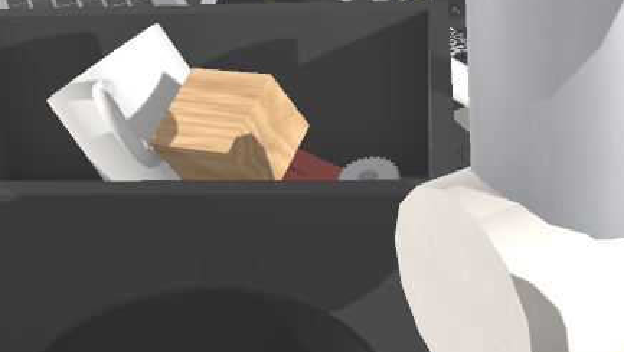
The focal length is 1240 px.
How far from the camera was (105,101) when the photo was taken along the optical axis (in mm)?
636

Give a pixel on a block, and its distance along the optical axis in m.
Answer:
(229, 127), 0.621 m

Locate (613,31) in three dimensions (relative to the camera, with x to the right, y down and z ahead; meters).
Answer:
(0.093, -0.045, 0.386)

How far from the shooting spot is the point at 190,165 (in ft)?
2.111

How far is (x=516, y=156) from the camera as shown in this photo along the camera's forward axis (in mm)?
417

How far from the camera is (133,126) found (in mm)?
670

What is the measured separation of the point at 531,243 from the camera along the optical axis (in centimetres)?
41.8

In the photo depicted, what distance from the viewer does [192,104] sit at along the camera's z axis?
645 mm

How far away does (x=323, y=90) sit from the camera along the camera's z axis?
769mm

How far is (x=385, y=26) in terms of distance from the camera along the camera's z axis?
2.432 ft

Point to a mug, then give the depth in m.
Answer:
[139,97], 0.669 m
